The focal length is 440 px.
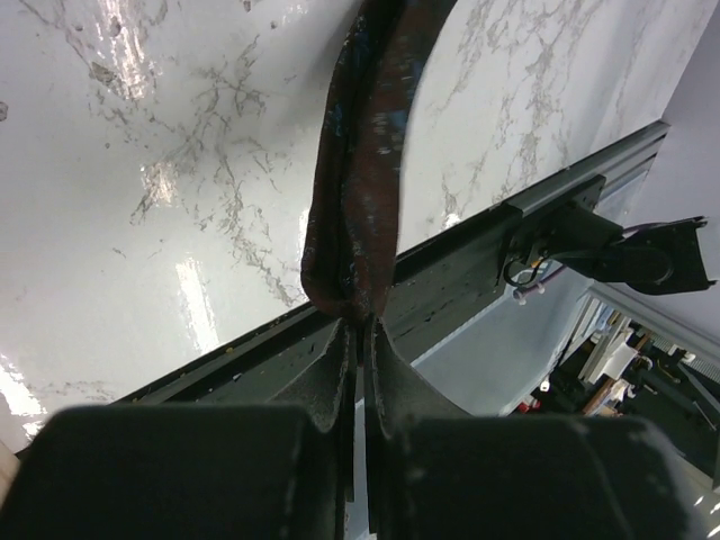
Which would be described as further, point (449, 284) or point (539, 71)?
point (449, 284)

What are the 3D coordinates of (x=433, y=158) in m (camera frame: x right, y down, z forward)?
(0.043, -0.074, 0.284)

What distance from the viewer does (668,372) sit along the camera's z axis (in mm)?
1303

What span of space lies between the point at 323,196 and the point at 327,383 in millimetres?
86

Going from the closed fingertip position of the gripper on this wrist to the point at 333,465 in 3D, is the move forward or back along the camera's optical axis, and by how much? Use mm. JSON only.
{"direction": "back", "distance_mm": 101}

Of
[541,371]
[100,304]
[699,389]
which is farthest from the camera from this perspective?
[699,389]

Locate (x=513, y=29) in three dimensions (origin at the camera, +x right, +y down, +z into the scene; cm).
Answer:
(9.1, -15.0, 27.1)

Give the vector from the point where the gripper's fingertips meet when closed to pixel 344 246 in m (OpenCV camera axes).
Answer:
(-0.006, -0.027, 0.002)

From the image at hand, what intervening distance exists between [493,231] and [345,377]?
0.331 metres

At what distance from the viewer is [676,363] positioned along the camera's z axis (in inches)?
49.51

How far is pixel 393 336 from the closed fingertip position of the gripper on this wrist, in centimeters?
22.1

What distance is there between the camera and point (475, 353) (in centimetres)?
54.6

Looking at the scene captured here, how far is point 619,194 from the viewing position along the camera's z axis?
0.616 m

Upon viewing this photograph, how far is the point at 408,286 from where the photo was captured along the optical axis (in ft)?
1.135

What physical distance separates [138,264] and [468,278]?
29.7 centimetres

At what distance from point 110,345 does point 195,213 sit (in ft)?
0.233

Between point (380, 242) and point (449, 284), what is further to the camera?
point (449, 284)

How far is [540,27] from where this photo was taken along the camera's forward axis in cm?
28.9

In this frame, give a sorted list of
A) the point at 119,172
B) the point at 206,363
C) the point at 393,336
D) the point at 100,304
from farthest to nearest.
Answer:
the point at 393,336, the point at 206,363, the point at 100,304, the point at 119,172

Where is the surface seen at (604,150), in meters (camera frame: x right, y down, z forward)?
(0.279, -0.143, 0.512)

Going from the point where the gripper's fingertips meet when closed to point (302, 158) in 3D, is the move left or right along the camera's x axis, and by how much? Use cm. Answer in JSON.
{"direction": "left", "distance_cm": 2.9}

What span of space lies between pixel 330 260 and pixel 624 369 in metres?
1.481

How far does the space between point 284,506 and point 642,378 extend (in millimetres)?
1599

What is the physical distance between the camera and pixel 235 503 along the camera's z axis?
31 millimetres

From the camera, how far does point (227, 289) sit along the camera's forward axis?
224 mm

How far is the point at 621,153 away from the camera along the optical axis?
537mm

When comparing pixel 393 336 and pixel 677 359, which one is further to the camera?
pixel 677 359
